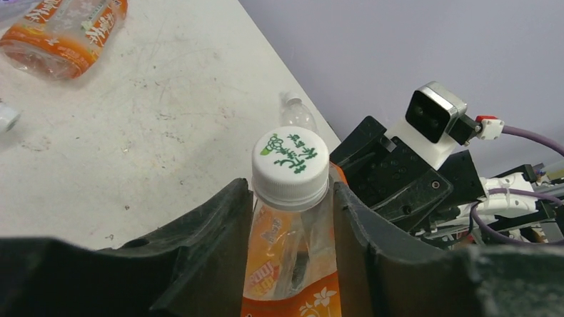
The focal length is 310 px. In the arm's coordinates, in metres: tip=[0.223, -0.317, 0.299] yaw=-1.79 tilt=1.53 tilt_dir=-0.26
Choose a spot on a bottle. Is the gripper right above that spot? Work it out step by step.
Bottle: pixel (53, 43)
Going straight down, the gripper lands at: (101, 282)
Offset right in the image ≈ -0.143 m
Offset up in the image ≈ 0.213 m
Image right, in the arm's axes = (cos(yaw), sin(yaw)) = (cos(-1.79), sin(-1.79)) = (-0.217, -0.976)
Image up, in the arm's axes = (-sin(yaw), cos(yaw)) = (0.976, -0.217)
Move = offset right × image right + offset up × image up = -0.143 × (-0.217, -0.976) + 0.213 × (0.976, -0.217) = (0.239, 0.093) m
New position = tip + move = (0.223, -0.317) + (0.239, 0.093) = (0.462, -0.224) m
Length of the move = √(0.239² + 0.093²) = 0.256 m
Lined up (within 0.02 m)? 0.256 ≥ 0.02, so no
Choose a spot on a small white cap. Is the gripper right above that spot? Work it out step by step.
Small white cap: pixel (290, 156)
Going straight down, the gripper lands at: (101, 282)
Offset right in the image ≈ -0.017 m (measured parallel to the ground, though from here the point appears right of the landing spot)
Offset up in the image ≈ 0.001 m
Image right, in the arm's axes = (cos(yaw), sin(yaw)) = (cos(-1.79), sin(-1.79)) = (-0.217, -0.976)
Image up, in the arm's axes = (-sin(yaw), cos(yaw)) = (0.976, -0.217)
Move = offset right × image right + offset up × image up = -0.017 × (-0.217, -0.976) + 0.001 × (0.976, -0.217) = (0.005, 0.016) m
New position = tip + move = (0.223, -0.317) + (0.005, 0.016) = (0.228, -0.301) m
Length of the move = √(0.005² + 0.016²) = 0.017 m
Lined up (within 0.02 m)? 0.017 < 0.02, so yes
